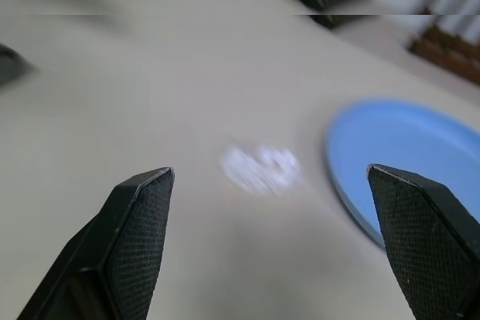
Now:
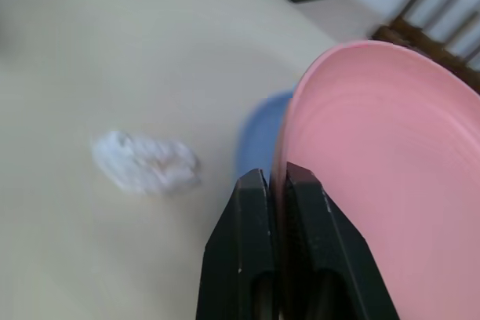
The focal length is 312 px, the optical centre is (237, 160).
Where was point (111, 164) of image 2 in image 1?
[239, 174]
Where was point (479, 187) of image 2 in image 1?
out of view
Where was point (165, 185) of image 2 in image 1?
[284, 184]
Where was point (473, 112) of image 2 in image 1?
out of view
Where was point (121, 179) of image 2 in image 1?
[247, 185]
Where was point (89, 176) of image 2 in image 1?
[222, 186]
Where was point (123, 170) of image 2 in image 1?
[250, 177]
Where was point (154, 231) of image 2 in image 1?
[281, 222]
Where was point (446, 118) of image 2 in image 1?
out of view
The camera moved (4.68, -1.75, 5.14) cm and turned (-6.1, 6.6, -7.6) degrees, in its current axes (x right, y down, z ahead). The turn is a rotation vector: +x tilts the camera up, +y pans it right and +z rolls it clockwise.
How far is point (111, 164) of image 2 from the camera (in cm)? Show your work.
Same point in image 1: (239, 174)
Lens distortion: small
Without the rotation = (239, 174) rotated by (6.1, -6.6, 7.6) degrees = (203, 139)
Disparity in x = 203 - 111 = 92 px
Pixels from centre = 203 - 237 = -34 px
Depth = (focal length * move right - pixels from centre * move ahead) / disparity = (312 * 4.68 - (-34) * 5.14) / 92 = (1460.16 - (-174.76)) / 92 = 1634.92 / 92 = 17.8 cm
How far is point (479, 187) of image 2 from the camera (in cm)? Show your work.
Same point in image 1: out of view, so can't triangulate
Depth by eye ≈ 18.1 cm
